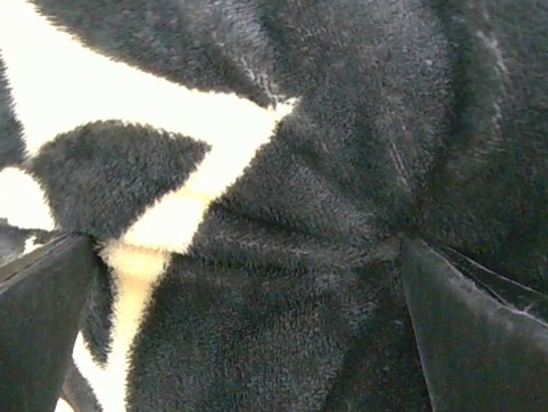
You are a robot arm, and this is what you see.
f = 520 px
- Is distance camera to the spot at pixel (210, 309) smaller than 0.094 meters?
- no
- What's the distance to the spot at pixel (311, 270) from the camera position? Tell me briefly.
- 0.140 meters or so.
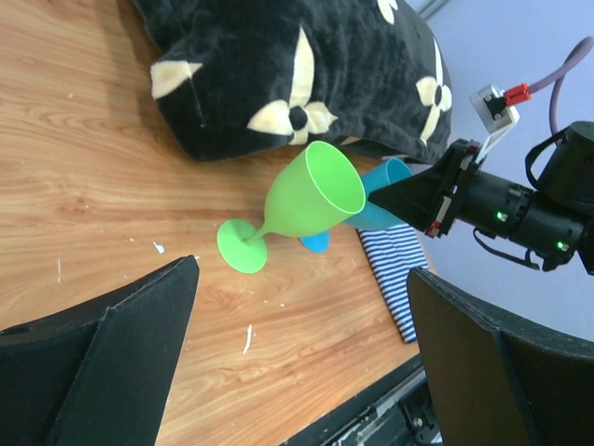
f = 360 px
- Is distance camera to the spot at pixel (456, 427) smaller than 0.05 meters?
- no
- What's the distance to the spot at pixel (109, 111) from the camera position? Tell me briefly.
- 0.411 meters or so.
